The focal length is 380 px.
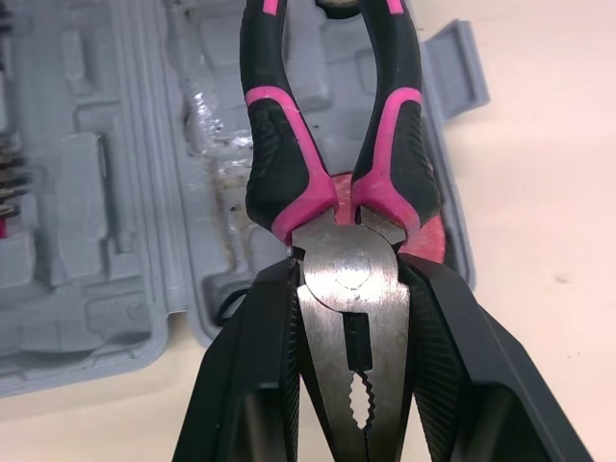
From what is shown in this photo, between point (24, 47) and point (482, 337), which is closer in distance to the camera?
point (482, 337)

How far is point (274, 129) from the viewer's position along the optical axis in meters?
0.096

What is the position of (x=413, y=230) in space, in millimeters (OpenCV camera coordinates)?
(24, 0, 88)

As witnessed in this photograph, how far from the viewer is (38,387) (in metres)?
0.164

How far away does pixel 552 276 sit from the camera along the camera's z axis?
0.667 feet

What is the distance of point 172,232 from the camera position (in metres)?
0.171

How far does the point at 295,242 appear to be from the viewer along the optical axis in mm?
84

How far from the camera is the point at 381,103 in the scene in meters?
0.096

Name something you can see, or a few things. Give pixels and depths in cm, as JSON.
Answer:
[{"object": "pink-and-black pliers", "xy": [280, 184], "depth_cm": 9.1}]

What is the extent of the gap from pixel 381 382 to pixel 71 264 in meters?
0.160

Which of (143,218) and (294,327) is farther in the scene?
(143,218)

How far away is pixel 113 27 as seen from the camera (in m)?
0.188

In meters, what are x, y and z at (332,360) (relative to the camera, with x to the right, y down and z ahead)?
(0.005, 0.026, 0.076)

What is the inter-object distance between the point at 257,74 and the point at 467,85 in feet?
0.402

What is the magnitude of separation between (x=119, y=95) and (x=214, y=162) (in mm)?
63

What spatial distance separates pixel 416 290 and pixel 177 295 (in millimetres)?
124

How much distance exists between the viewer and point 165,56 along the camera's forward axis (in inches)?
7.40

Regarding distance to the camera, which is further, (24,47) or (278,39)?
(24,47)
